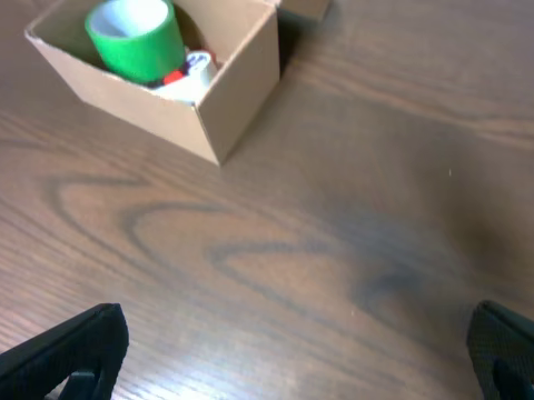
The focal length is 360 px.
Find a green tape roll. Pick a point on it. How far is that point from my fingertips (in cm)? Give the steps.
Where the fingertips would meet: pixel (294, 330), depth ~ 9.5 cm
Green tape roll: pixel (131, 26), depth ~ 37.5 cm
Forward = object depth - fingertip depth = 37.5 - 9.5 = 28.0 cm
Right of the fingertips ~ -17.0 cm
Down from the fingertips ~ -21.5 cm
Total distance = sqrt(forward**2 + right**2 + down**2) = sqrt(28.0**2 + (-17.0)**2 + (-21.5)**2) = 39.2 cm
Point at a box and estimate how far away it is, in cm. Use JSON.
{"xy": [229, 26], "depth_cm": 40.2}
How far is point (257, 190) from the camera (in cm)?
36.9
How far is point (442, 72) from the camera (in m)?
0.431
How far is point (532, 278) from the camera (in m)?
0.330
